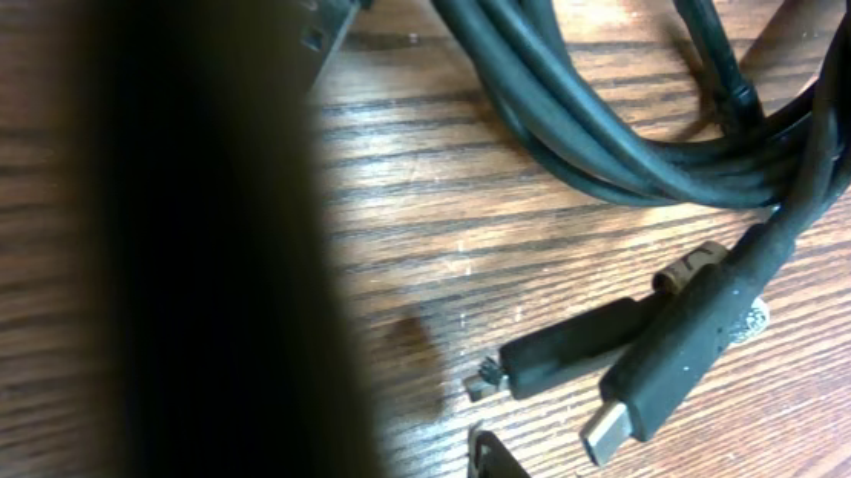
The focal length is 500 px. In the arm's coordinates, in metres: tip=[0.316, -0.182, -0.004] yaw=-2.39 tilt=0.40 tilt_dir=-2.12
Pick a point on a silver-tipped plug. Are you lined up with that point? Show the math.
Silver-tipped plug: at (606, 431)
Where the gripper would land: (402, 430)
Error right in the image ≈ 0.014 m
Error up in the image ≈ 0.022 m
Image right, in the arm's axes = (cos(yaw), sin(yaw)) = (cos(-2.39), sin(-2.39)) = (-0.731, -0.683)
Image up, in the arm's axes = (-sin(yaw), cos(yaw)) = (0.683, -0.731)
Move = error right * image right + error up * image up = 0.014 * (-0.731, -0.683) + 0.022 * (0.683, -0.731) = (0.005, -0.026) m
New position = tip + move = (0.316, -0.182) + (0.005, -0.026) = (0.321, -0.208) m
Distance to move = sqrt(0.005^2 + (-0.026)^2) = 0.026 m
Lined up (within 0.02 m)? 0.026 >= 0.02, so no
